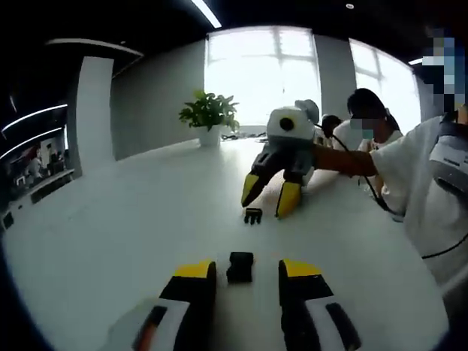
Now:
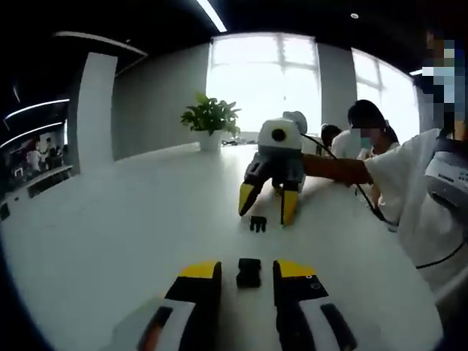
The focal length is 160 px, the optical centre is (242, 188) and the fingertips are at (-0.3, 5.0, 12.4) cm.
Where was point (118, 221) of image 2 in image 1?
[116, 219]
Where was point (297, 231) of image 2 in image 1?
[299, 225]
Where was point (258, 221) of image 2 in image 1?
[253, 213]
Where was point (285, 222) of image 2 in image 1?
[280, 214]
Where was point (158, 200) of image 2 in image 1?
[155, 197]
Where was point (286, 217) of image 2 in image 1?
[282, 210]
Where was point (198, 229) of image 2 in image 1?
[197, 225]
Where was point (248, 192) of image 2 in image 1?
[252, 183]
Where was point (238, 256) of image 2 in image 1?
[231, 250]
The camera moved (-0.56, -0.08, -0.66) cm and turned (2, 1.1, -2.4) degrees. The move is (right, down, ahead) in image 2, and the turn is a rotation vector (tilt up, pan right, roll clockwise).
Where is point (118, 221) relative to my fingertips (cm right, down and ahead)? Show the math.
In image 1: (116, 219)
Lens distortion: too large to triangulate
Estimated depth ≈ 18.2 cm
Right of the camera ≈ -18.6 cm
Down from the camera ≈ 4.9 cm
Offset = (right, down, depth) - fingertips = (-18.6, 4.9, 18.2) - (-0.3, 5.0, 12.4) = (-18.3, -0.1, 5.8) cm
Is that point where the fingertips would close? no
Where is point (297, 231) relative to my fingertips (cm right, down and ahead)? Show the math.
In image 1: (299, 225)
Lens distortion: small
Corrected for the turn = (299, 225) rotated by (-2, -1.1, 2.4) degrees = (294, 233)
Shift in x = 294 - 297 = -3 px, too small to triangulate
Estimated depth ≈ 18.4 cm
Right of the camera ≈ 6.8 cm
Down from the camera ≈ 5.4 cm
Offset = (right, down, depth) - fingertips = (6.8, 5.4, 18.4) - (-0.3, 5.0, 12.4) = (7.1, 0.4, 6.0) cm
Is that point where the fingertips would close? no
